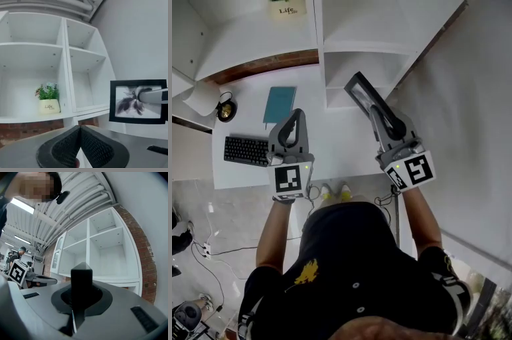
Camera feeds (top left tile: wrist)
- Which is farther from the spot the photo was taken from, the shelf at <26, 46> or the small potted plant at <49, 101>?
- the small potted plant
- Which is farther from the spot the photo was taken from, pixel <12, 79> or pixel <74, 72>?
- pixel <74, 72>
- Which is farther from the spot the photo was taken from, pixel <118, 29> or pixel <52, 26>?
- pixel <118, 29>
- Which is farther from the spot the photo was taken from, pixel <58, 91> or pixel <26, 118>?
- pixel <58, 91>
- How far is pixel <126, 114> from where the picture was taken?
- 0.175 metres
- Q: distance between the small potted plant at <49, 101> and the shelf at <26, 46>?
- 0.292 metres
